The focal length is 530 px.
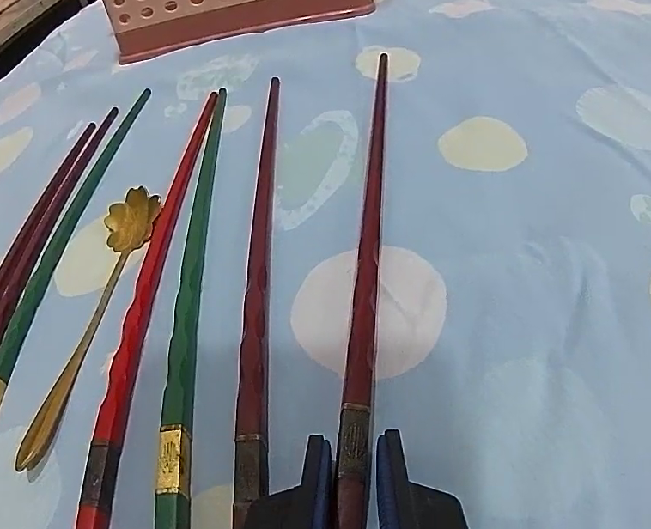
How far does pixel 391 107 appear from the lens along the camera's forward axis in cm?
22.7

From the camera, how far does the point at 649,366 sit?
12.0 cm

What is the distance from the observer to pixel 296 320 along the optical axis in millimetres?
156

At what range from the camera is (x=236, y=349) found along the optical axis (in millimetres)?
154

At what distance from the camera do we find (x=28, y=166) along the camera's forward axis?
281 millimetres

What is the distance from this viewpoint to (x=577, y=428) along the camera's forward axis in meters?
0.114

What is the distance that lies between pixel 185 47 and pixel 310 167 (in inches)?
7.59

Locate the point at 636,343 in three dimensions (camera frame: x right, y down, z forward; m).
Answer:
(0.084, 0.020, 0.125)

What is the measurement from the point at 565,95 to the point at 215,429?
0.197 metres

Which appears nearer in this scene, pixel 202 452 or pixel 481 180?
pixel 202 452

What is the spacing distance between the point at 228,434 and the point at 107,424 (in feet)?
0.123

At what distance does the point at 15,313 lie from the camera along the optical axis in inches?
7.40

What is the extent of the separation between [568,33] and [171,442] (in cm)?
27.9

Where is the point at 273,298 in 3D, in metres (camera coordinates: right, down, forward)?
(-0.016, 0.010, 0.165)

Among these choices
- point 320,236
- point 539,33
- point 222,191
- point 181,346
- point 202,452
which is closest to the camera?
point 202,452

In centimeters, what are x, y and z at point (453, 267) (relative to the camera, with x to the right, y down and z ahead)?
(3.8, 0.1, 15.8)

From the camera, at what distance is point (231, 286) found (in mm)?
172

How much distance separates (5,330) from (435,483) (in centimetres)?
17.4

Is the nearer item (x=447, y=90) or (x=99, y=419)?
(x=99, y=419)

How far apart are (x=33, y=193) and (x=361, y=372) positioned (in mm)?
215

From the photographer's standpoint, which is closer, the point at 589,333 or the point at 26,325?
the point at 589,333

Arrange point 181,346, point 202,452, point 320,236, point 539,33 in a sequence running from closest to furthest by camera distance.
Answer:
point 202,452, point 181,346, point 320,236, point 539,33

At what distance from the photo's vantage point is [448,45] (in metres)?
0.262
